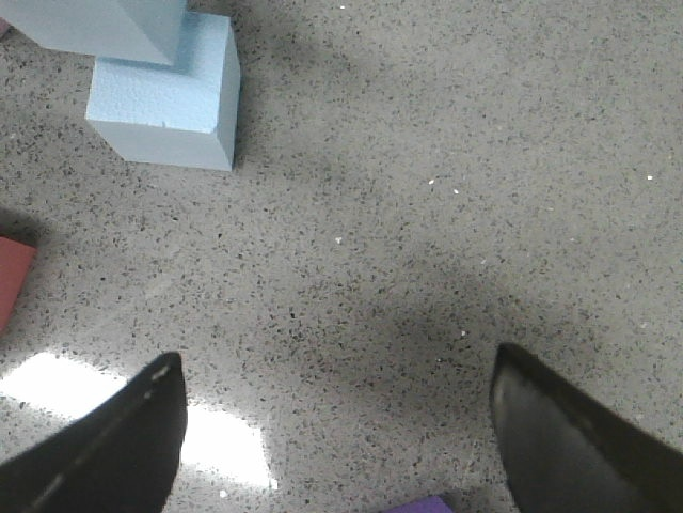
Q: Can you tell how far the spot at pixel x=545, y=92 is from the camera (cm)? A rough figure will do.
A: 33 centimetres.
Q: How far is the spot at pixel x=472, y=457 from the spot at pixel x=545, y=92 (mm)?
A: 223 millimetres.
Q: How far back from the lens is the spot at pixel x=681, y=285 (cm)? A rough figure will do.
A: 32 centimetres.
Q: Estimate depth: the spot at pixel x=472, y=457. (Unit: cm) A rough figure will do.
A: 29 centimetres.
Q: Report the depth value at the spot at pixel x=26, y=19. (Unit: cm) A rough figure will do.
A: 19 centimetres.
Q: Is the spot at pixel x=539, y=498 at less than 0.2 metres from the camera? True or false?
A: True.
